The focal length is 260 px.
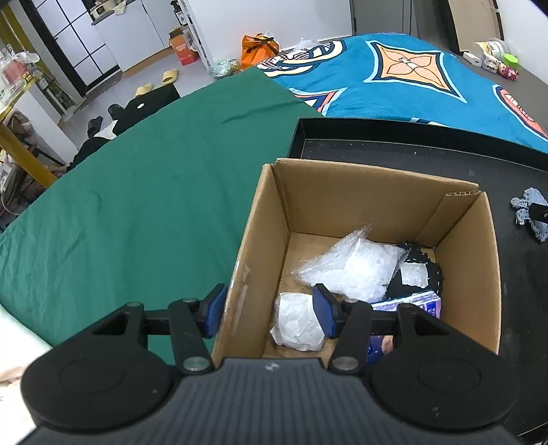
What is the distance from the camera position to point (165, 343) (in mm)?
226

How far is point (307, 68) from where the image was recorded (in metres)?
0.405

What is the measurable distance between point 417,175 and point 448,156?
0.169 meters

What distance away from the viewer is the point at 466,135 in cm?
22.0

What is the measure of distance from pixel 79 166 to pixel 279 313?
54.8 cm

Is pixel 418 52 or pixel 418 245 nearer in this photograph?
pixel 418 245

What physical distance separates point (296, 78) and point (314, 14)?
3.861 feet

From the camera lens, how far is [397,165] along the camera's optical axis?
25.7 cm

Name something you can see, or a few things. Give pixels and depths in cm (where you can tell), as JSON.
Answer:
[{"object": "green cloth", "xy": [136, 191], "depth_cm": 35.1}, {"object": "white wad", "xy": [296, 322], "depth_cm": 17.2}, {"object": "purple carton", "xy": [429, 303], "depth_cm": 14.3}, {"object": "cardboard box", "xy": [260, 239], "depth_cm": 15.6}, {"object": "clear plastic bag", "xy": [352, 265]}]

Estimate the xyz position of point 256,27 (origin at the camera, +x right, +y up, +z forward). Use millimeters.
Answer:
(-78, 1068, 1042)

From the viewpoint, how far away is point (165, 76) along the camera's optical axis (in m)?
1.448

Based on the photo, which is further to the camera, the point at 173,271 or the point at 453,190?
the point at 173,271

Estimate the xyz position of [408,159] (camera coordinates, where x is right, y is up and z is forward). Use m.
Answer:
(0.159, 0.080, 0.256)

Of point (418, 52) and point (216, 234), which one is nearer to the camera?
point (216, 234)

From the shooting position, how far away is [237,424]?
0.130 feet

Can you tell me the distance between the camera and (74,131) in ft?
5.546

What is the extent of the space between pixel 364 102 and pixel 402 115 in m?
0.060

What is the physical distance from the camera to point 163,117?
1.406 feet
